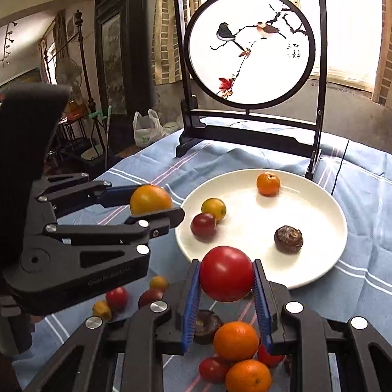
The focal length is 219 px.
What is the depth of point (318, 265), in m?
0.26
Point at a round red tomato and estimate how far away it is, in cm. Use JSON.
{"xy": [225, 272], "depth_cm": 10.4}
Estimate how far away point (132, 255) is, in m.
0.11
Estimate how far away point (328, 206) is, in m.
0.33
